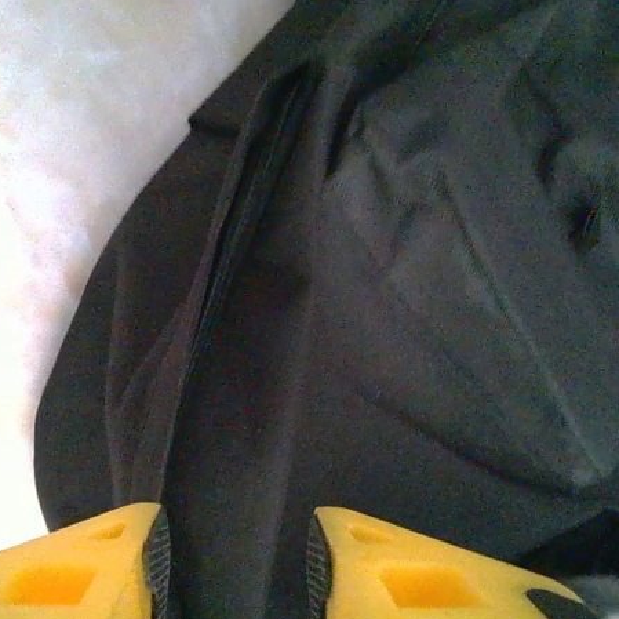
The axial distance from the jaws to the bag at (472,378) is 0.131 m.
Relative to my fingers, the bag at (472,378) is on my right.
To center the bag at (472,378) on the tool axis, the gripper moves 0.100 m right and 0.047 m down.
